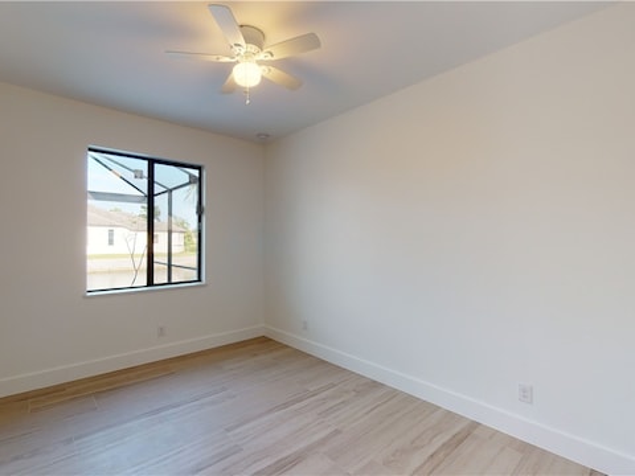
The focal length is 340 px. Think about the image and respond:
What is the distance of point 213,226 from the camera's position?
3946 millimetres

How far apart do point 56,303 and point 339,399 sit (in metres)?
2.60

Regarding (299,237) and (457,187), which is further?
(299,237)

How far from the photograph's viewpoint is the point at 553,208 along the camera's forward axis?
2.25 meters

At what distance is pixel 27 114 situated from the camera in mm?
2637

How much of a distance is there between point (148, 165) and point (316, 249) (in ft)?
6.70

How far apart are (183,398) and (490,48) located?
342cm

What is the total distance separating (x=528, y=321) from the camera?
7.74 feet

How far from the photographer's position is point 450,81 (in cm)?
268

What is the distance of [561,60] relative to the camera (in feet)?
7.24

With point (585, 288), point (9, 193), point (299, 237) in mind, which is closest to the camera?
point (585, 288)

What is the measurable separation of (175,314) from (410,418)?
2518mm

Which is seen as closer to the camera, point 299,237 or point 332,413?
point 332,413

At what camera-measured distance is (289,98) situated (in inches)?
119

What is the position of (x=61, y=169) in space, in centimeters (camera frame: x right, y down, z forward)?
(-230, -61, 283)

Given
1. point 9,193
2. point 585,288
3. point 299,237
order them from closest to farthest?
point 585,288
point 9,193
point 299,237

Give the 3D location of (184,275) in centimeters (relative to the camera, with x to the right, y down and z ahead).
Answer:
(-157, 44, 383)

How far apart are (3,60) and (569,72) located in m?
3.72

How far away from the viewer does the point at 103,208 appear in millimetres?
3187

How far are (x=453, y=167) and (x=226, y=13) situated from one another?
1.92 m

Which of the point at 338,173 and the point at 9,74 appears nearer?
the point at 9,74

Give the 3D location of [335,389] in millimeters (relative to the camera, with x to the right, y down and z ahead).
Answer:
(137, 1308, 2960)

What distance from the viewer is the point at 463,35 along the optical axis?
2.21 metres
